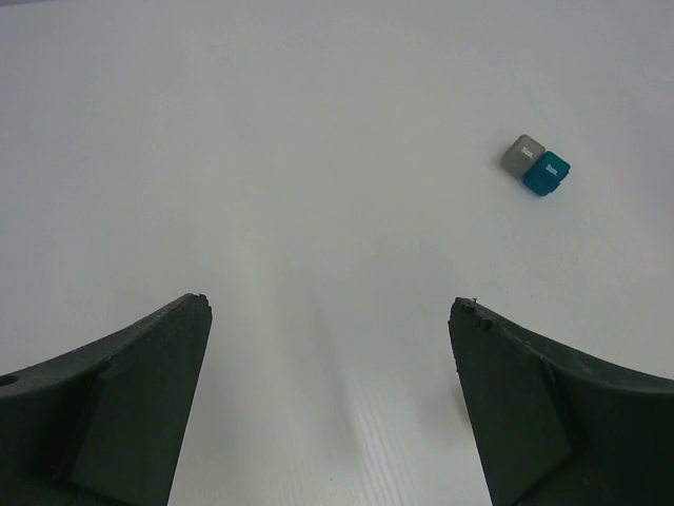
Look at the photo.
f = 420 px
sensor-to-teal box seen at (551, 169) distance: 39 centimeters
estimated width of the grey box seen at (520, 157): 3 centimeters
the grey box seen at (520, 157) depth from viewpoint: 40 centimeters
